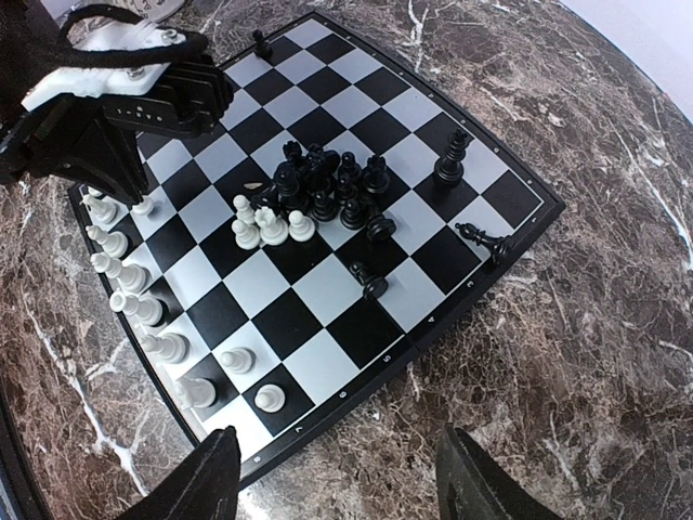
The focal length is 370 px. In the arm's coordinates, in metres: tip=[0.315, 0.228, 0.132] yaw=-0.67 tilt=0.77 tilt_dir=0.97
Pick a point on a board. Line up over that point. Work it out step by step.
Board: pixel (287, 302)
Going straight down, the gripper lands at: (353, 412)
Offset right in the image ≈ -0.037 m
Offset up in the image ≈ 0.064 m
Image right, in the arm's axes = (cos(yaw), sin(yaw)) = (cos(-0.67), sin(-0.67)) = (0.784, -0.621)
Image up, in the arm's axes = (-sin(yaw), cos(yaw)) = (0.621, 0.784)
Move = offset right * image right + offset up * image up = -0.037 * (0.784, -0.621) + 0.064 * (0.621, 0.784) = (0.011, 0.073) m
New position = tip + move = (0.315, 0.228) + (0.011, 0.073) = (0.326, 0.301) m
Distance to move = sqrt(0.011^2 + 0.073^2) = 0.074 m
Lined up to begin with (within 0.02 m)? 0.074 >= 0.02, so no
